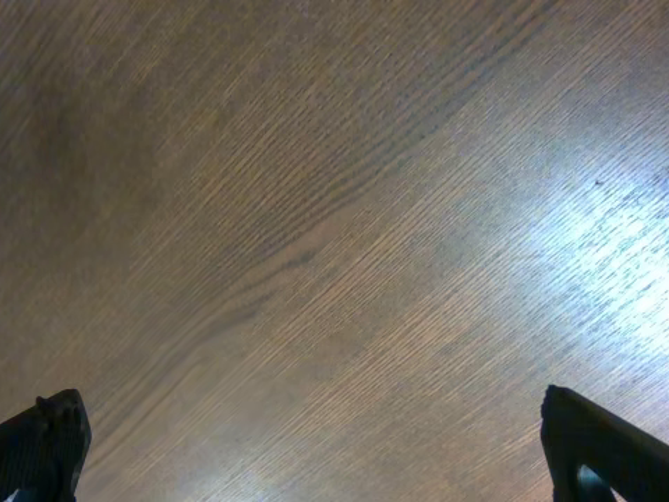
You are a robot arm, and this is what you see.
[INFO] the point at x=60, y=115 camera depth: 24.0cm
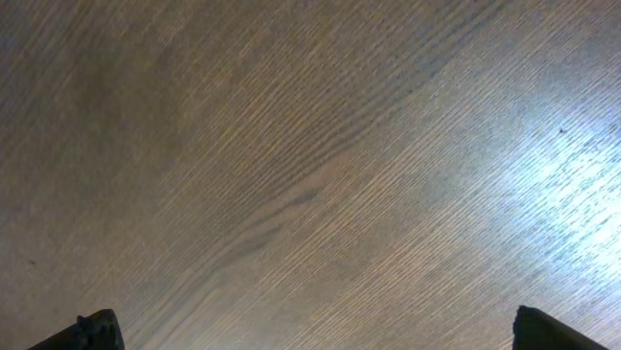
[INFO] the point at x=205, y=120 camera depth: 25.5cm
